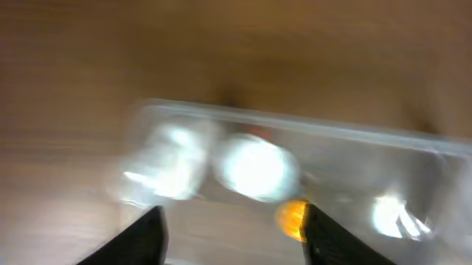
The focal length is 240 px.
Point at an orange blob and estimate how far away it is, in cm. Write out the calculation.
Position in the image: (290, 219)
Edge pixels: (290, 236), (292, 200)
Apparent span = √((292 - 290)² + (236 - 200)²) = 36 px
Actual span ≈ 4.5 cm
Distance from the camera = focal length × actual span / apparent span = 240 × 4.5 / 36 = 30.0 cm
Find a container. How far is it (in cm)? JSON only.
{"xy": [354, 134], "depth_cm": 26.4}
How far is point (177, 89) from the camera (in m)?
0.28
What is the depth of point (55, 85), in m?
0.29
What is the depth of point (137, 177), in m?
0.30
